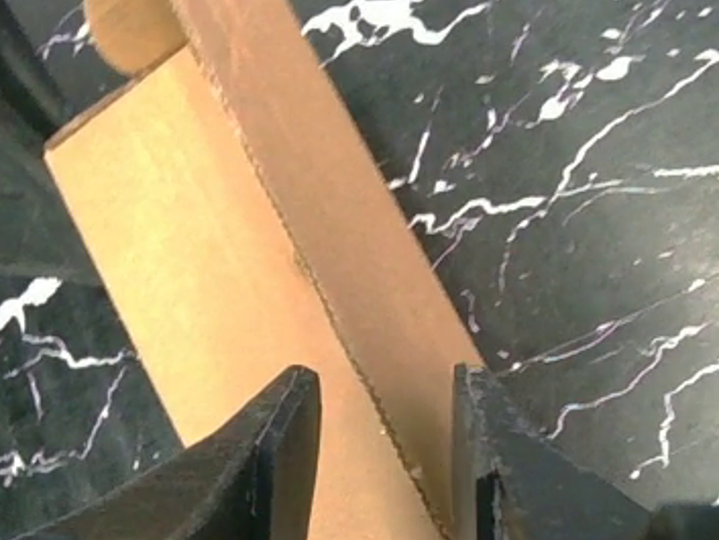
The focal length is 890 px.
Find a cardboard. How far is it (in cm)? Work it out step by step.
Position in the image: (241, 221)
Opposite edges: (165, 403), (432, 271)
Apparent size = √((432 − 165)² + (403 − 271)²) = 298 px
True size ≈ 7.1 cm
Distance = focal length × true size ÷ apparent size = 890 × 7.1 ÷ 298 = 21.2 cm
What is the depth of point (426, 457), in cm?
17.9
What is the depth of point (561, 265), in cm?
27.1
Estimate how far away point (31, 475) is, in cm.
31.9
